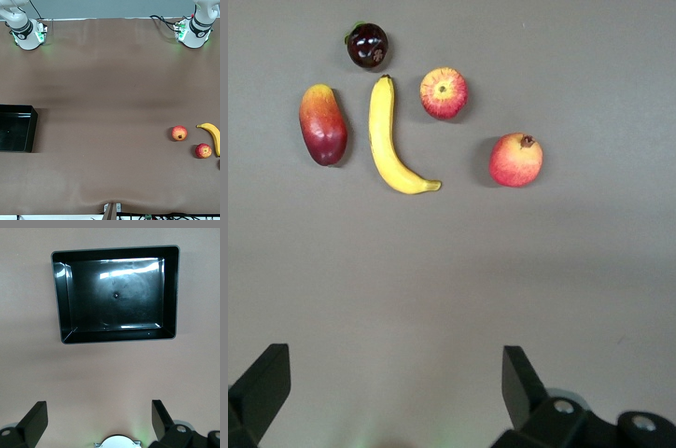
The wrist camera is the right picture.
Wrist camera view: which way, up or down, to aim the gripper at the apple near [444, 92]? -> The answer is up.
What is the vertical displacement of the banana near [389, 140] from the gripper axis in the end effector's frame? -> Should be 16.2cm up.
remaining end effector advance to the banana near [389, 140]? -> Still 40.9cm.
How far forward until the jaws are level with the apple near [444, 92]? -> Still 36.4cm.
